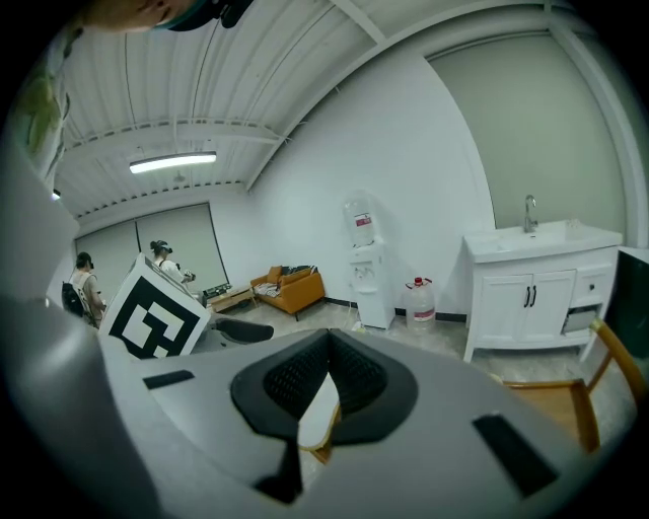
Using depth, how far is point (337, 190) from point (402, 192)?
Roughly 0.74 m.
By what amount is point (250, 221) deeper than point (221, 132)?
I'd say 2.10 m.
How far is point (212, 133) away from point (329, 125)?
About 1.47 m, straight-line.
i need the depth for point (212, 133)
Looks like 1.32 m.
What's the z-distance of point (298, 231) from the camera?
Point (298, 231) sits about 2.38 m away.
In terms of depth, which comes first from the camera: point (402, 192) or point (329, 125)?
Point (402, 192) sits closer.
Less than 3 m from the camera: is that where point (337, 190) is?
Yes
